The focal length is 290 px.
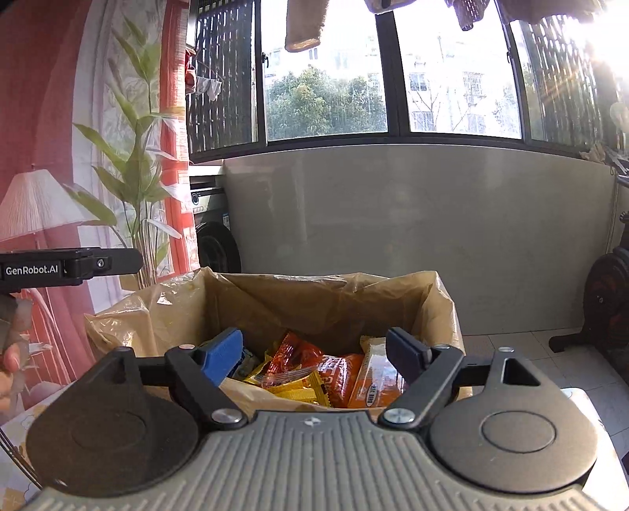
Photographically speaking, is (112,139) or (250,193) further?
(250,193)

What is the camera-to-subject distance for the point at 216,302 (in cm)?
36.7

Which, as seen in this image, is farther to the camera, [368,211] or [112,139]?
[368,211]

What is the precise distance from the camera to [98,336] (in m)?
0.188

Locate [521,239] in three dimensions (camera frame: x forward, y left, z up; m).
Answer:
(1.193, -1.045, 0.103)

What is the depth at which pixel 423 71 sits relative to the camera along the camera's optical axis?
4.033ft

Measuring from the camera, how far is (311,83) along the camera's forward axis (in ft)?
4.535

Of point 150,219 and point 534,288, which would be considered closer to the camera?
point 150,219

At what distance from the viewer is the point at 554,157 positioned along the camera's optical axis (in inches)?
41.03

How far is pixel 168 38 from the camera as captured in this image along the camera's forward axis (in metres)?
0.603

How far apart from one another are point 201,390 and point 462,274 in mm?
1470

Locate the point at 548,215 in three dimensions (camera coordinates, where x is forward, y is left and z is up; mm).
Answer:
(1121, -1201, 227)

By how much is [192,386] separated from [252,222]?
4.857 feet

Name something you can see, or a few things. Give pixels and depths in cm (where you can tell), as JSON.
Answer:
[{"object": "yellow crimped-edge pack", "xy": [303, 387]}, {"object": "orange bar-shaped pack", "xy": [370, 377]}, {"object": "open brown cardboard box", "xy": [440, 311], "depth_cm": 21.4}]

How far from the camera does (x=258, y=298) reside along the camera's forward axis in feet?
1.149

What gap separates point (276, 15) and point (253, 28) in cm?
16.2

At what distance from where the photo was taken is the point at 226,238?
1.377m

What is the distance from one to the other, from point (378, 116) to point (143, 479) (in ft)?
5.198
